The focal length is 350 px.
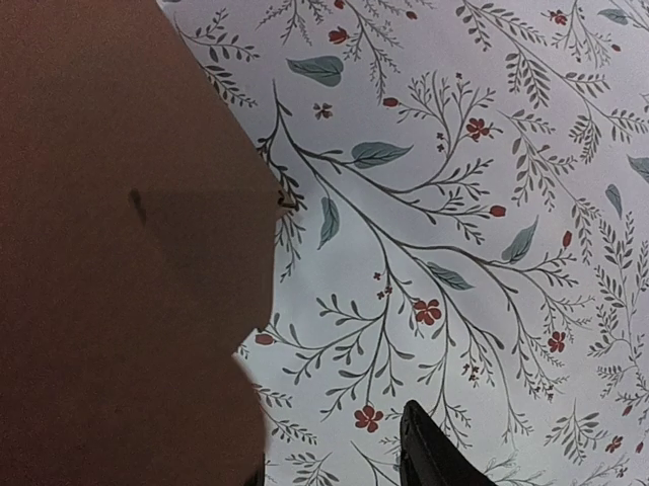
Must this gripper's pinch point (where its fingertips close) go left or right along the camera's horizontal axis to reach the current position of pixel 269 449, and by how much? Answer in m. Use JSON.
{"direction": "left", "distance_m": 0.039}

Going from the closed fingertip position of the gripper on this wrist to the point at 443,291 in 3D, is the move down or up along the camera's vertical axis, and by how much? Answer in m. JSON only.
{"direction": "up", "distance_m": 0.025}

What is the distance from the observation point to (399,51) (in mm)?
176

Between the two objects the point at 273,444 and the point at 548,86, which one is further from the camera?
the point at 273,444

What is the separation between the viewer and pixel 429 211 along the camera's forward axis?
0.591ft

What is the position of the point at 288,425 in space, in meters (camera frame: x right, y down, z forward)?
(-0.024, 0.117, 0.196)

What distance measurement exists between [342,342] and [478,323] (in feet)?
0.258

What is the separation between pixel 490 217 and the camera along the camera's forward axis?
0.579 feet

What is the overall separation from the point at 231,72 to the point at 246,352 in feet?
0.556

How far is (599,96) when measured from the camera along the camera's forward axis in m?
0.163

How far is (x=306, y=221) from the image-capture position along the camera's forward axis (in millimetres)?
188

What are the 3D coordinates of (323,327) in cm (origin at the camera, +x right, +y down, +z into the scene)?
(-0.1, 4.9, 19.0)

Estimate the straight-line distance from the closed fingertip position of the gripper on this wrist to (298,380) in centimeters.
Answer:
10.6

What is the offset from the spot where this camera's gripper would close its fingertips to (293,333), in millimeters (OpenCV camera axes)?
(-20, 0, 99)

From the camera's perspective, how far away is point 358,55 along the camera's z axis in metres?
0.179

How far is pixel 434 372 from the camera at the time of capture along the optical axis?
7.27 inches

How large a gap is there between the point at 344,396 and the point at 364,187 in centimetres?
12.1

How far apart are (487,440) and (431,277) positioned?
121 mm

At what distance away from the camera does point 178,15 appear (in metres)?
0.189

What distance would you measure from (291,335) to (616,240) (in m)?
0.214

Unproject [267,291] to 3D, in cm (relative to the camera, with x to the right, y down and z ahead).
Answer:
(-3.3, 2.8, 19.2)

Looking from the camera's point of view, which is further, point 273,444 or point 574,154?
point 273,444

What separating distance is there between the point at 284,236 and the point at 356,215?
0.135 ft

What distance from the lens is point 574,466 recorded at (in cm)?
17.7
